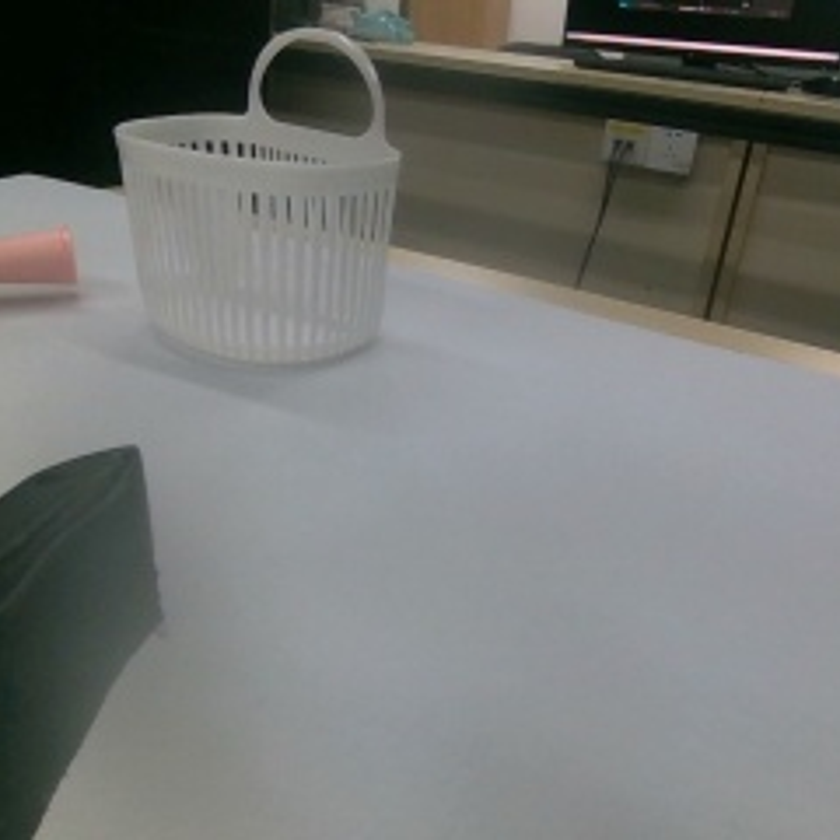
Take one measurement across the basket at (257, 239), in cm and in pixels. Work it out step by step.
True size ≈ 12.5 cm
Opposite edges: (132, 223), (398, 180)
Size in the image = √((398 - 132)² + (223 - 180)²) = 269 px
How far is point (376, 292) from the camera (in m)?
0.367
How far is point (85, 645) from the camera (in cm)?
7.1
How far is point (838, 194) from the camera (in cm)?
135.0
